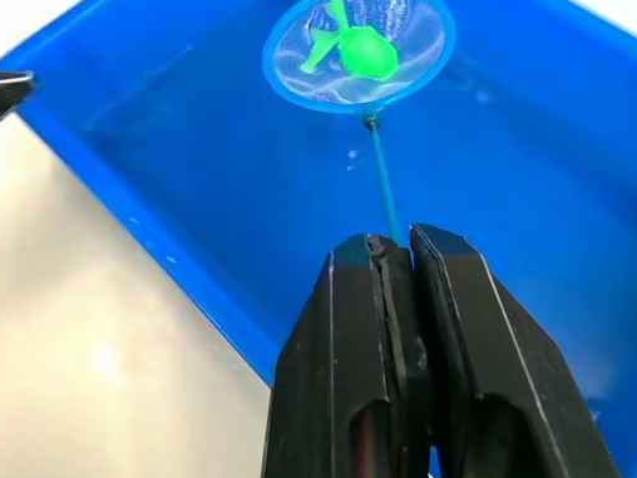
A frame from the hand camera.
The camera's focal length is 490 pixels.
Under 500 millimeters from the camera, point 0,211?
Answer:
Yes.
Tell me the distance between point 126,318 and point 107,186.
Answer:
79 millimeters.
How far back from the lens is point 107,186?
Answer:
199 millimeters.
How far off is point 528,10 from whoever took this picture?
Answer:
209 millimeters.
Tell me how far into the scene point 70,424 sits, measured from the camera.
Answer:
236 millimeters.
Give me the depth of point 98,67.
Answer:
256 millimeters.
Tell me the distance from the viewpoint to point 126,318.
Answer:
250 millimeters.
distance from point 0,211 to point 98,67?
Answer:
100 millimeters.
